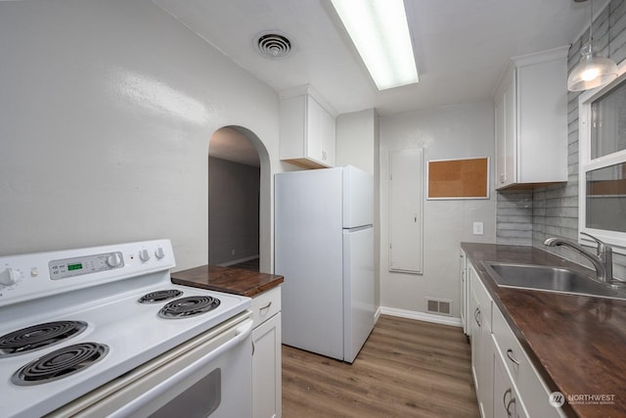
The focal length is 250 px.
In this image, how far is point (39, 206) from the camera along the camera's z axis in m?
0.98

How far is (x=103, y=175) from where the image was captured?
1.17 meters

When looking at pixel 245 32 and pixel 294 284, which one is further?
pixel 294 284

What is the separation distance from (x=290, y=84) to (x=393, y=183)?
1.60 m

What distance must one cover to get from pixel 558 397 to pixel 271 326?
45.1 inches

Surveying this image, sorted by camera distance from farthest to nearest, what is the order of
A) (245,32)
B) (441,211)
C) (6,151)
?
1. (441,211)
2. (245,32)
3. (6,151)

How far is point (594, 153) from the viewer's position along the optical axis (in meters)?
1.51

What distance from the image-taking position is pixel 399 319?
9.55 ft

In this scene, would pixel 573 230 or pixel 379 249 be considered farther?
pixel 379 249

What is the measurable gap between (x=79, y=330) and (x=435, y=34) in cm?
233

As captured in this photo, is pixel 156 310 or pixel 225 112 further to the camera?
pixel 225 112

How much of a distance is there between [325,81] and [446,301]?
2.58 meters

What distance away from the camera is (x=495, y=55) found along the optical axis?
73.7 inches

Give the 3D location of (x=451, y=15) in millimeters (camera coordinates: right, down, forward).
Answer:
(808, -1131, 1479)

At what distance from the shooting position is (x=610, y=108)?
1379mm

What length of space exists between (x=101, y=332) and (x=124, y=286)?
361 millimetres

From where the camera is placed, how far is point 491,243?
262cm

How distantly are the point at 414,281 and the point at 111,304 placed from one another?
9.12ft

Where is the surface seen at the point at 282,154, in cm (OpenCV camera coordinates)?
(-30, -53, 243)

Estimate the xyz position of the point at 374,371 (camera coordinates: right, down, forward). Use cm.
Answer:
(48, 128, 200)

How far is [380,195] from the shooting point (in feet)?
10.1

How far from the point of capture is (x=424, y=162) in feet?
9.44

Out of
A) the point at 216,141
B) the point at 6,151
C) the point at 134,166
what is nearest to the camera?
the point at 6,151
